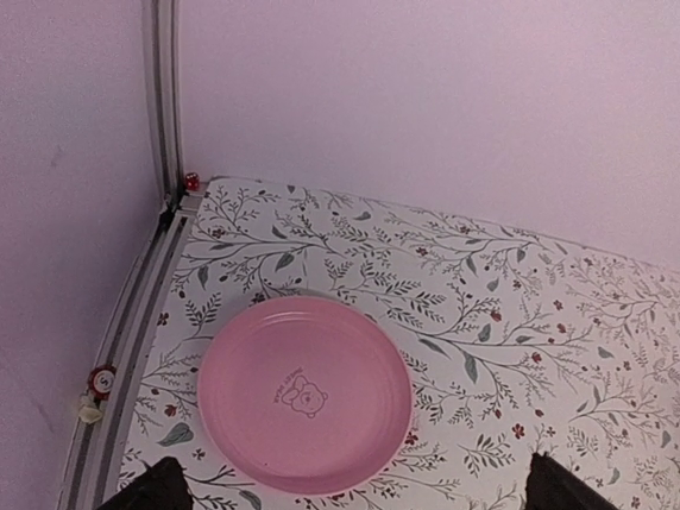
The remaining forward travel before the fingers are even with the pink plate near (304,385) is 23 cm.
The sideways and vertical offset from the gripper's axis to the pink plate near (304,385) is 5 cm left and 17 cm down.
